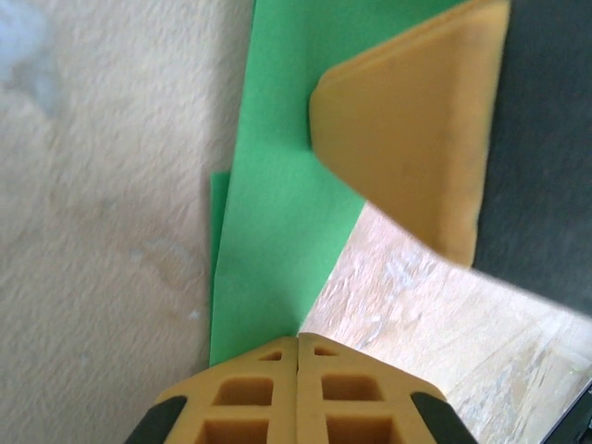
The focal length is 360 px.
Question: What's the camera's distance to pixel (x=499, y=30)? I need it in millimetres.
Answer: 40 mm from the camera.

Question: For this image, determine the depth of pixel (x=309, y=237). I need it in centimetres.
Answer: Estimated at 8.5 cm.

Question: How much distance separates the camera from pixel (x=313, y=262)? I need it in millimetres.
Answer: Close to 88 mm.

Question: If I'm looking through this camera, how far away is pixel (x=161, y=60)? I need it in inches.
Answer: The camera is 2.3 in from pixel (x=161, y=60).

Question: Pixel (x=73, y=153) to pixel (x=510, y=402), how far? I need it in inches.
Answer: It comes to 9.9 in.

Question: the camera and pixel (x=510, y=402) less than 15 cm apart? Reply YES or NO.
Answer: NO

